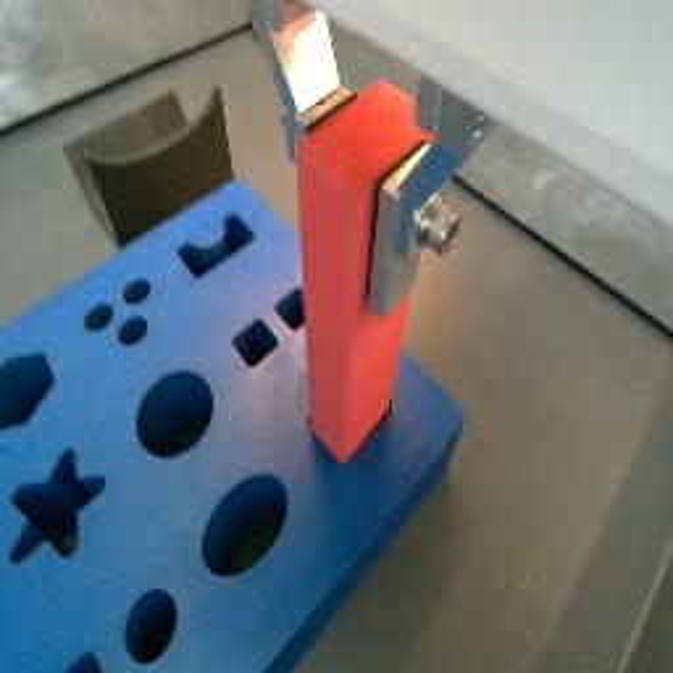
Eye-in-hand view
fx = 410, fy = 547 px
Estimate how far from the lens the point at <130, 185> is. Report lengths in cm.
33.9 cm or so.
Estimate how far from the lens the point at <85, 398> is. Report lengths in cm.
23.4 cm or so.
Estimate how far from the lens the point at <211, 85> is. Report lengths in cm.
51.4 cm or so.
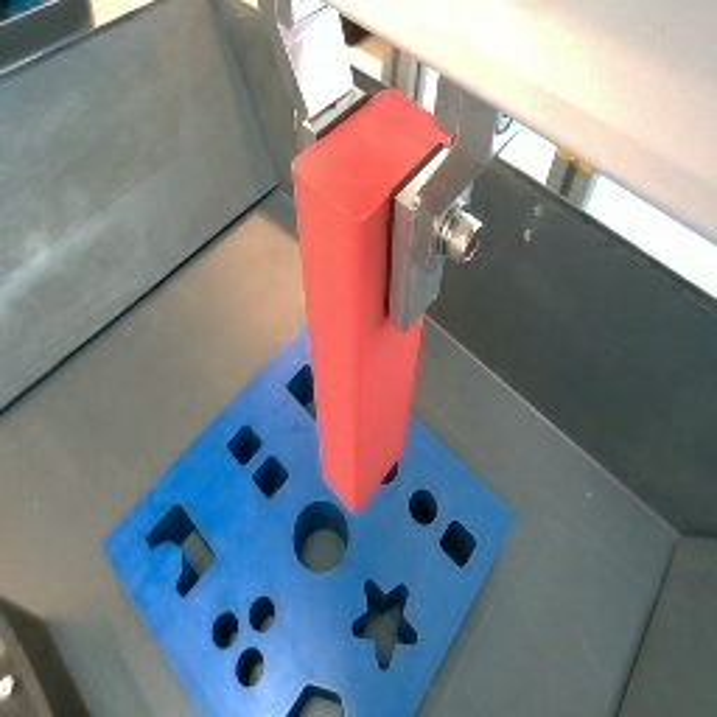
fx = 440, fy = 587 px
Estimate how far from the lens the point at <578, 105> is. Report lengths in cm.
6.8 cm or so.
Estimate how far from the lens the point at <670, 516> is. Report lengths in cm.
38.8 cm or so.
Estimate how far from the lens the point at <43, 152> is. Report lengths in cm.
45.5 cm or so.
